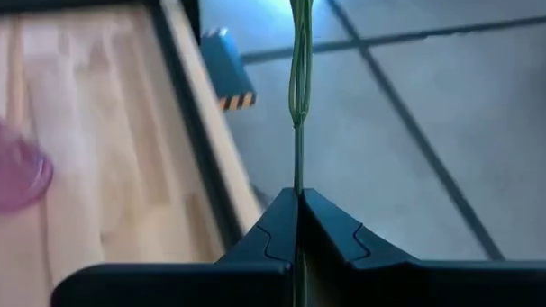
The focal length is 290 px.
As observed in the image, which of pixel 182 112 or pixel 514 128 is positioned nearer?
pixel 182 112

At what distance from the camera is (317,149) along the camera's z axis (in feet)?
4.321

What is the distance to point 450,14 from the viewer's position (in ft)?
6.649

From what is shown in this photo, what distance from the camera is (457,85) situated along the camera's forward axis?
168.9 cm

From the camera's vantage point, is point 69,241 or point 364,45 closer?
point 69,241

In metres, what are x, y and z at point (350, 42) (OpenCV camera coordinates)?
(0.456, -0.648, 1.701)

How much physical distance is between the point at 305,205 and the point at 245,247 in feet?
0.104

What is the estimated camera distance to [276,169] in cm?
121.6

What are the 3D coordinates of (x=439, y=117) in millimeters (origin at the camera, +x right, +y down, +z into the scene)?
(889, -193, 1545)

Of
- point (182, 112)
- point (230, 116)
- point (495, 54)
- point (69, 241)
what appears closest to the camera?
point (69, 241)

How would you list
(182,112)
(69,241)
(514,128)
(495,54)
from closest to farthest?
1. (69,241)
2. (182,112)
3. (514,128)
4. (495,54)

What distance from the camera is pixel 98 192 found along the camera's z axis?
26.8cm

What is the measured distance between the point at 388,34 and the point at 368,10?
0.752ft

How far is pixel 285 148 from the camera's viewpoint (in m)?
1.270

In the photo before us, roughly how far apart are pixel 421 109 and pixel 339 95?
1.520 ft

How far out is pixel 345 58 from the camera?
163.5 cm

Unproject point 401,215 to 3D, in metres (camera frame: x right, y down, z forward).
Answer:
(0.550, 0.266, 1.241)

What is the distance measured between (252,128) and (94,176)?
3.385 feet

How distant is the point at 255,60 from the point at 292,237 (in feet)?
4.936

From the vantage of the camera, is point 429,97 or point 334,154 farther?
point 429,97

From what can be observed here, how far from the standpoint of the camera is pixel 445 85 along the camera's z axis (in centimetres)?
167.7

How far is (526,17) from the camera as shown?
218.3cm

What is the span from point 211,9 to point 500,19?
6.828 feet
